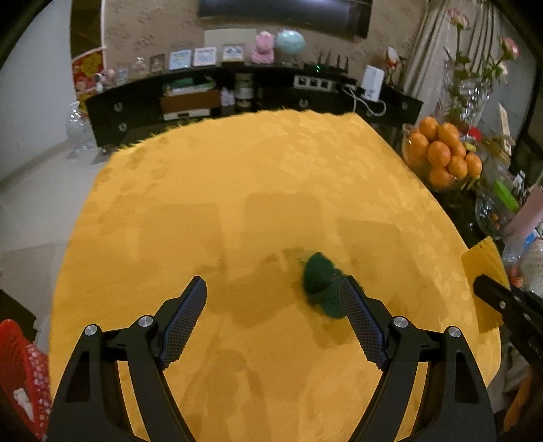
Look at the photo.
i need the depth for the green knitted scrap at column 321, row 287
0.166 m

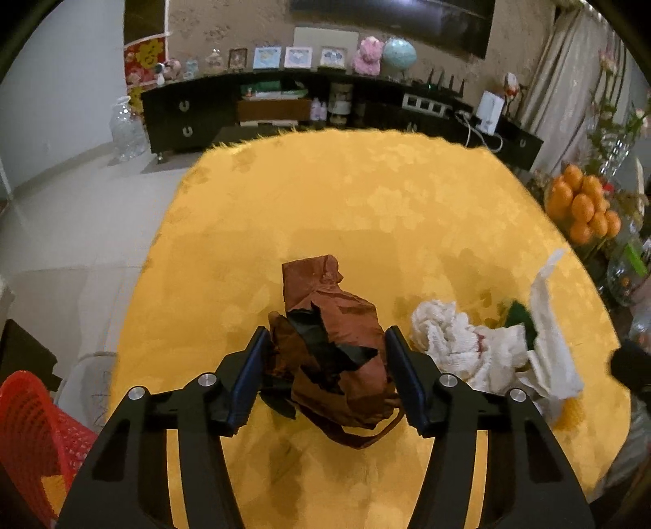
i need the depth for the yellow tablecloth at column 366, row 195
0.280 m

